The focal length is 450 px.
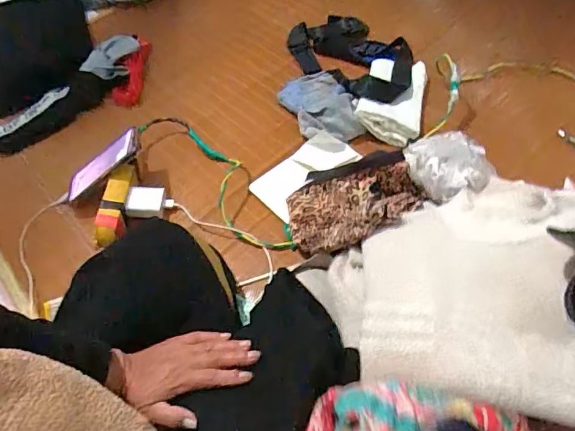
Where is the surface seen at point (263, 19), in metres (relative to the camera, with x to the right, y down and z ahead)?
(-0.063, -0.514, 1.188)

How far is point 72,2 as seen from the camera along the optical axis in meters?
1.313

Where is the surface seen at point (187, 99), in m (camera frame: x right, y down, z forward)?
(-0.217, -0.253, 0.996)

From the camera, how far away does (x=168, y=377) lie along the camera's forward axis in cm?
55.1

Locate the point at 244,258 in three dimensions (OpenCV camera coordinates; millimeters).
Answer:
(-69, 68, 726)

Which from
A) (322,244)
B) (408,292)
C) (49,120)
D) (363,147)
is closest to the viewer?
(408,292)

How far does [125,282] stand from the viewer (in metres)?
0.782

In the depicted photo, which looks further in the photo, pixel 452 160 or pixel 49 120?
pixel 49 120

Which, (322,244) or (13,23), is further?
(13,23)

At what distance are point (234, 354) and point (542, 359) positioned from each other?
0.346 metres

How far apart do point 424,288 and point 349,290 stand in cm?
10.5

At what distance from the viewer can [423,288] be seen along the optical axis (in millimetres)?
471

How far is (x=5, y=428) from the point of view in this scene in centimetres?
25.3

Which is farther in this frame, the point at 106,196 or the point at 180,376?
the point at 106,196

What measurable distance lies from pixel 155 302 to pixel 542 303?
604 millimetres

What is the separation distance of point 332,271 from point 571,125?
1.829 ft

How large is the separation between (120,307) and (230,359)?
0.308m

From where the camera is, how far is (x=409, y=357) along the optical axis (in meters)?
0.429

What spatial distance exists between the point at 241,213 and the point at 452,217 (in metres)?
0.351

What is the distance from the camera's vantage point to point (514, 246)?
1.652 ft

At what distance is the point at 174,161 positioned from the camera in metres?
0.876

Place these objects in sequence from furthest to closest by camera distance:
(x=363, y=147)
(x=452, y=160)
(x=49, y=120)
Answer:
(x=49, y=120), (x=363, y=147), (x=452, y=160)

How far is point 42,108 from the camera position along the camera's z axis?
1.009 m
